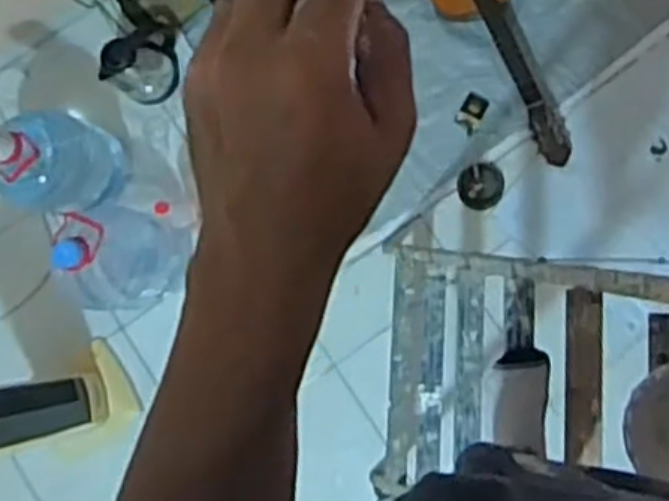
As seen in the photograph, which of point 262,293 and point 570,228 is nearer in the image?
point 262,293

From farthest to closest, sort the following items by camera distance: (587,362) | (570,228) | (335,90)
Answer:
1. (570,228)
2. (587,362)
3. (335,90)

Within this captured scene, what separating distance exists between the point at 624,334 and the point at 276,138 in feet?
3.143

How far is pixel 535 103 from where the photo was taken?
2.429 meters

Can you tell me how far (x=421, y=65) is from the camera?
253.2 centimetres

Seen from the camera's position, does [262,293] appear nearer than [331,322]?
Yes

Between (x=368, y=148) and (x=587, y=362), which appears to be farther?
(x=587, y=362)

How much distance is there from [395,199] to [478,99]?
1.154ft

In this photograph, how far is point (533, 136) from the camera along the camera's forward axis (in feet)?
8.023

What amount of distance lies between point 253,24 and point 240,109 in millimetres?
30

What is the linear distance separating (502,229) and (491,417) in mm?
1064

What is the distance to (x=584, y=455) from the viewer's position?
121.1cm

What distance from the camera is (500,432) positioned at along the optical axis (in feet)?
4.811

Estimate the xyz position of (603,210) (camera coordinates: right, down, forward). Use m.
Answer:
(0.716, -0.103, 2.423)

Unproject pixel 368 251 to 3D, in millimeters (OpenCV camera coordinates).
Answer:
(97, 1, 2515)

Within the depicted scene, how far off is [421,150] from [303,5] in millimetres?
2160

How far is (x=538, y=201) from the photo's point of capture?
246.2 centimetres

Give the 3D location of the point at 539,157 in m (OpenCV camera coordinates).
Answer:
(0.549, -0.246, 2.452)

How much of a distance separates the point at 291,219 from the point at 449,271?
1647mm

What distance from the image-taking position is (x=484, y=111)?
2.493 metres

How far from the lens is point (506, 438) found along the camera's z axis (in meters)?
1.456

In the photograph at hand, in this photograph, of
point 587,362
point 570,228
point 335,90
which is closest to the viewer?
point 335,90

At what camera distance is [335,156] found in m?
0.351
